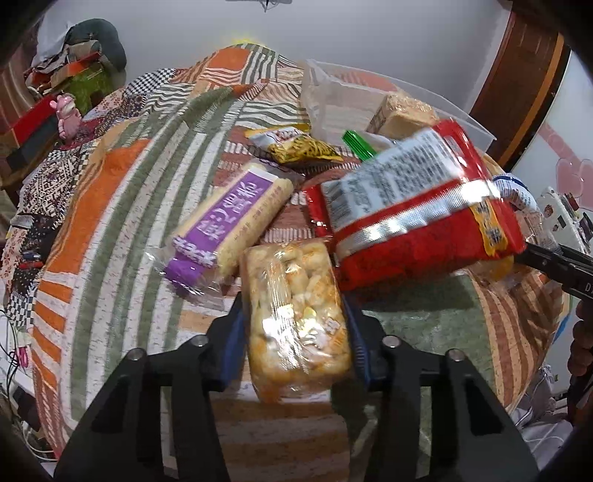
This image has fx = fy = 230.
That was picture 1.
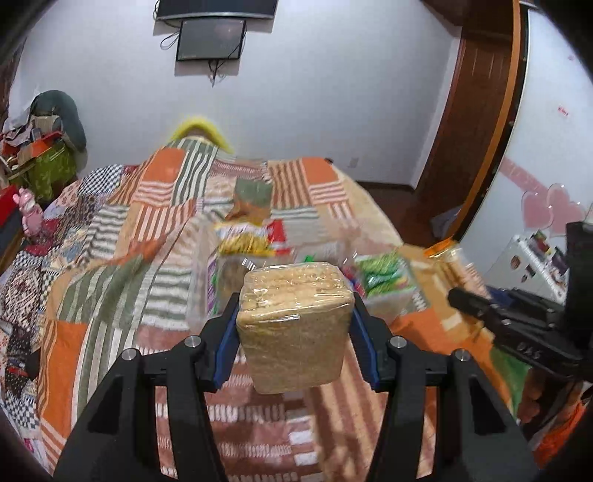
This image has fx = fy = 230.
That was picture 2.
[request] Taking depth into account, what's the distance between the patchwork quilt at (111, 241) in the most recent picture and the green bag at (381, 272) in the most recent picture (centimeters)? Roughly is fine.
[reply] 55 centimetres
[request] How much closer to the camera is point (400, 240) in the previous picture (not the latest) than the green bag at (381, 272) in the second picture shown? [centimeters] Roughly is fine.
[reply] 16 centimetres
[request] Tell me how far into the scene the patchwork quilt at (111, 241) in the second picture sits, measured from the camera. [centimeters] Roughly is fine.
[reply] 39 centimetres
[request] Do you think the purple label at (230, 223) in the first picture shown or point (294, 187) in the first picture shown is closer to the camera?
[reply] The purple label at (230, 223) in the first picture shown
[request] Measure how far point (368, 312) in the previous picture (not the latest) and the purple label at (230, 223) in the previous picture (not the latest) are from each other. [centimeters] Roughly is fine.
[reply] 10 centimetres
